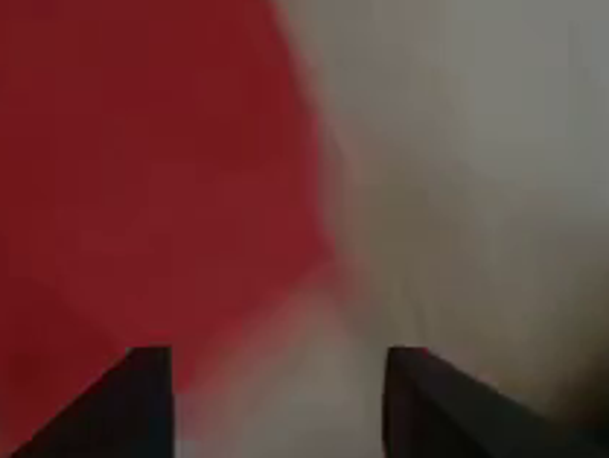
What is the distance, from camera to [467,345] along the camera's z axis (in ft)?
0.754

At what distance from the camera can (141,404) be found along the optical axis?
3.39 inches

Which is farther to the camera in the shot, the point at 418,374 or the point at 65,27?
the point at 65,27

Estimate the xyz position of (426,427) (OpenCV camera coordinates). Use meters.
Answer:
(0.012, 0.020, 0.096)

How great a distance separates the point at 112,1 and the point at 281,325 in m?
0.076

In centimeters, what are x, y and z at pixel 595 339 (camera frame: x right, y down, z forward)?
(7.4, 2.8, 25.2)

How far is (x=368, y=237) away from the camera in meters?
0.206

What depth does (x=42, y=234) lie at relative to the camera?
167 millimetres

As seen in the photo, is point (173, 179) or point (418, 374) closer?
point (418, 374)

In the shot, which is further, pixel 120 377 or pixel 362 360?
pixel 362 360

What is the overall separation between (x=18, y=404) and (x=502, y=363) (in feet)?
0.392

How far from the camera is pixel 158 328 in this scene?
0.185 meters

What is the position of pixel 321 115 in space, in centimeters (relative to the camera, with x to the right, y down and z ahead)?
(0.3, -2.3, 19.1)

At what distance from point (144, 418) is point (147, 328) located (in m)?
0.102

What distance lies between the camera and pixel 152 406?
8.6cm

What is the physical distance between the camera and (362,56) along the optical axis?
0.192m

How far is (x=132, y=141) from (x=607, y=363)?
0.149m

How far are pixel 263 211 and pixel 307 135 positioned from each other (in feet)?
0.057

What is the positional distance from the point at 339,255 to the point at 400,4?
0.174 feet

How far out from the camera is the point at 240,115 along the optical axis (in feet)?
0.595

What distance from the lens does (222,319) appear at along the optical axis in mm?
192

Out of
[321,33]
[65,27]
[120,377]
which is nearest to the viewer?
[120,377]

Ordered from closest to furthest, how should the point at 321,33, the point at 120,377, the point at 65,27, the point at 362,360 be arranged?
1. the point at 120,377
2. the point at 65,27
3. the point at 321,33
4. the point at 362,360
